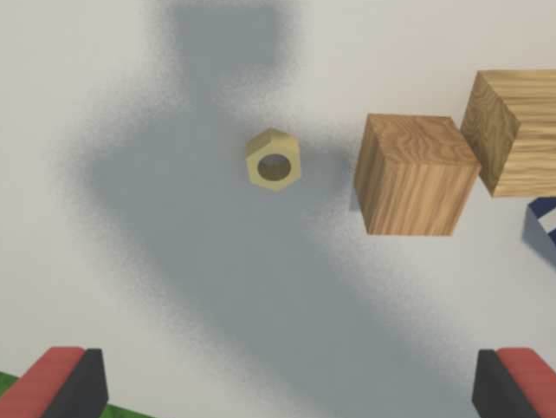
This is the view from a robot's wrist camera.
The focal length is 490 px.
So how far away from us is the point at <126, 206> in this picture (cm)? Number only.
26.6
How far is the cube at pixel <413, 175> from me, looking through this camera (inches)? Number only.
8.3
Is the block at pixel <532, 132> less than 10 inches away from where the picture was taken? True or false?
True
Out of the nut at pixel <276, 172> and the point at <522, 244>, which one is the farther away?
point at <522, 244>
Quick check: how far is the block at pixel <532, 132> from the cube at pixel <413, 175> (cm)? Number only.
4.8
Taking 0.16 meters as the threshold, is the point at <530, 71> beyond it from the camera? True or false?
True
